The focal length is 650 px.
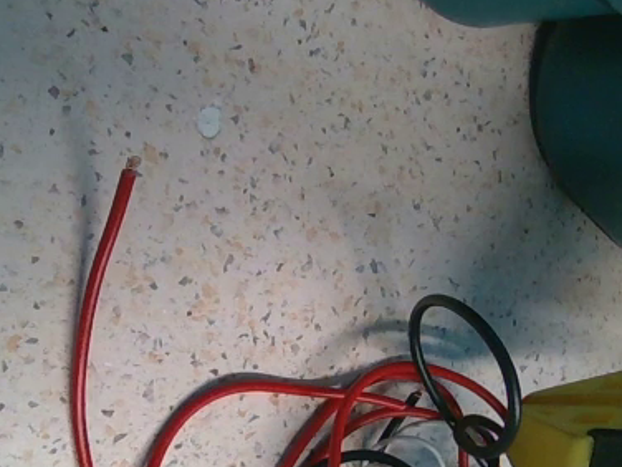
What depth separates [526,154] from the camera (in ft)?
0.830

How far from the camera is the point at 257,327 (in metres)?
0.177

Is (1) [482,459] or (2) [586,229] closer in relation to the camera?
(1) [482,459]

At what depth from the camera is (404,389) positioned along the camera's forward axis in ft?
0.690

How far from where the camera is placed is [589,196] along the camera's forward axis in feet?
0.837

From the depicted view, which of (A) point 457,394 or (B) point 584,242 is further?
(B) point 584,242

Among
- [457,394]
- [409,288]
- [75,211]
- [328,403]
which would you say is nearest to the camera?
[75,211]

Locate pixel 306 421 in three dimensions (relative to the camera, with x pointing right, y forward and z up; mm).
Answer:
(-1, 191, -56)

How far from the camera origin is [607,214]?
262 millimetres

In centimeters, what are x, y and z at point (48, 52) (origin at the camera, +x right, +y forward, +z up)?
(-5.7, 13.5, 3.9)

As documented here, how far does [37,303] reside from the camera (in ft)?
0.448

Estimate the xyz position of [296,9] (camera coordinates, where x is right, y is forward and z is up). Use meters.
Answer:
(-0.004, 0.178, 0.060)

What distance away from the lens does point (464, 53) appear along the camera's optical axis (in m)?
0.225

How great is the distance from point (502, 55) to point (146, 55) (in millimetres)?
138

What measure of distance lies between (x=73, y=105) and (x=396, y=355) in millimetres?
130

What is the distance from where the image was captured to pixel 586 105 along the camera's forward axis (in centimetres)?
22.7

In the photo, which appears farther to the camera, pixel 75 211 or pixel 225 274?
pixel 225 274

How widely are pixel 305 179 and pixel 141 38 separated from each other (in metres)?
0.060

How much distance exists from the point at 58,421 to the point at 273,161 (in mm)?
87

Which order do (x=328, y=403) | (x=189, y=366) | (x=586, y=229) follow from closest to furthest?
(x=189, y=366) < (x=328, y=403) < (x=586, y=229)

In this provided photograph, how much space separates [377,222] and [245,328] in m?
0.057

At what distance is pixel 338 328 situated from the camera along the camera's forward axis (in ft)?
0.645

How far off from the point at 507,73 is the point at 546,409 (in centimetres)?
11.7
